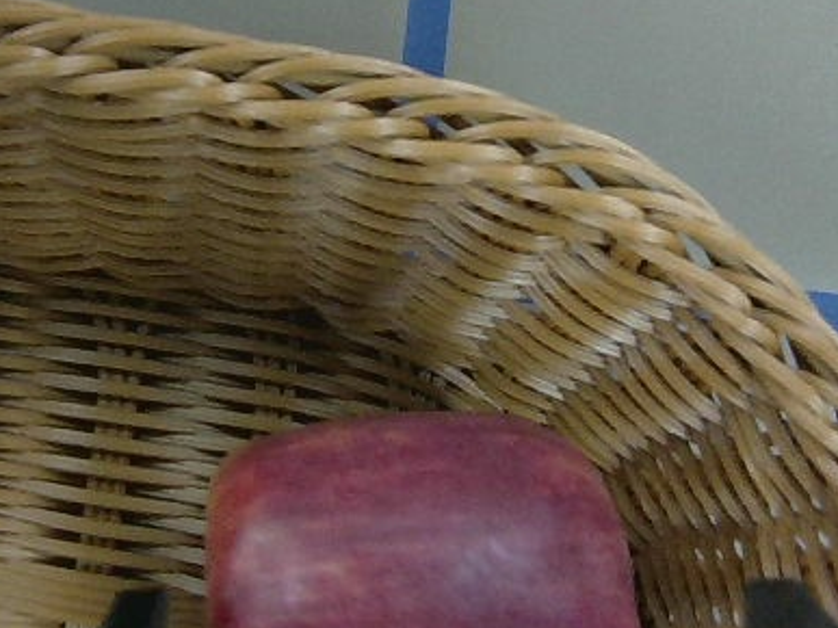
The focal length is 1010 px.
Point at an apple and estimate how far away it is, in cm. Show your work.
Pixel: (421, 577)
Opposite edges: (211, 592), (633, 592)
Span in the image = 633 - 211 = 422 px
True span ≈ 7.3 cm
Distance = focal length * true span / span in the image = 1010 * 7.3 / 422 = 17.5 cm
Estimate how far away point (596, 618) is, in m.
0.169
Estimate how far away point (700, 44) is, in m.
0.243
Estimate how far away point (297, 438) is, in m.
0.176
